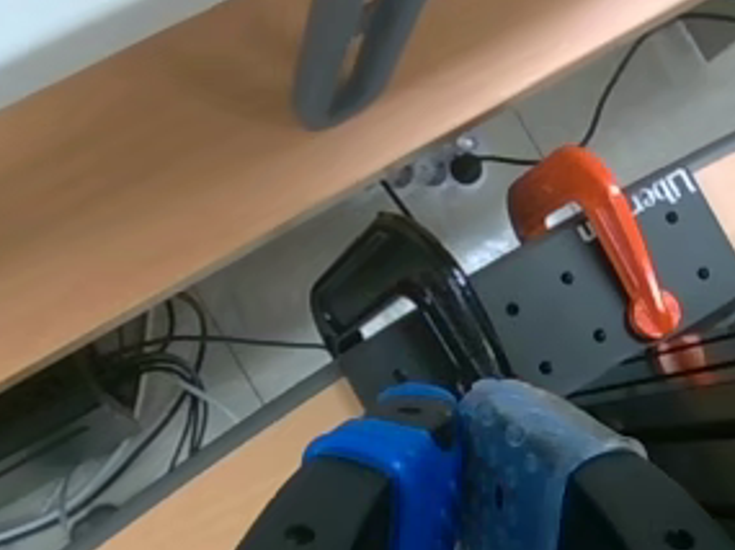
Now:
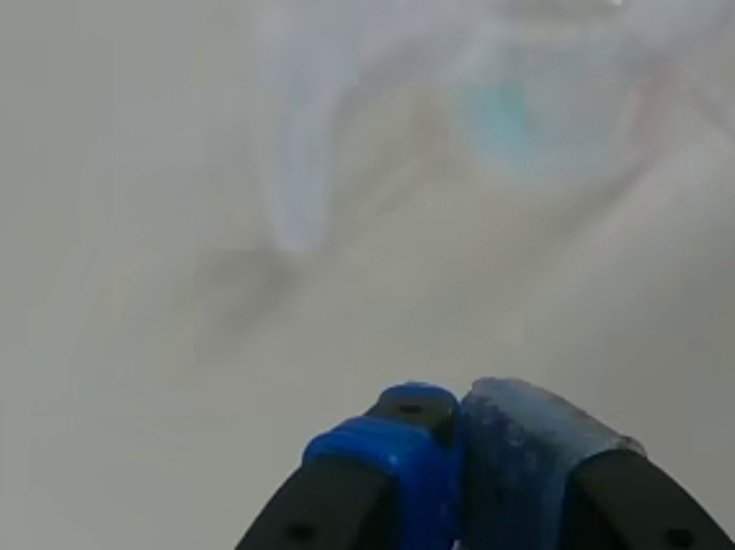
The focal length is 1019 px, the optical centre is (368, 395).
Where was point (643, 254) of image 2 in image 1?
out of view
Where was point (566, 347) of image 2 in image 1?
out of view
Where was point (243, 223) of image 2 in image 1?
out of view
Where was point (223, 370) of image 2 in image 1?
out of view
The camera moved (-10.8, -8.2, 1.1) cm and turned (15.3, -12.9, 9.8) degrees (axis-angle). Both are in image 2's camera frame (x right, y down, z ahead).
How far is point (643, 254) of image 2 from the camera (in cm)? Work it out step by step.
Same point in image 1: out of view, so can't triangulate
Depth by eye ≈ 28.3 cm
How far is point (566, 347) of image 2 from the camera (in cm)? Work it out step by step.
Same point in image 1: out of view, so can't triangulate
Depth by eye ≈ 27.6 cm
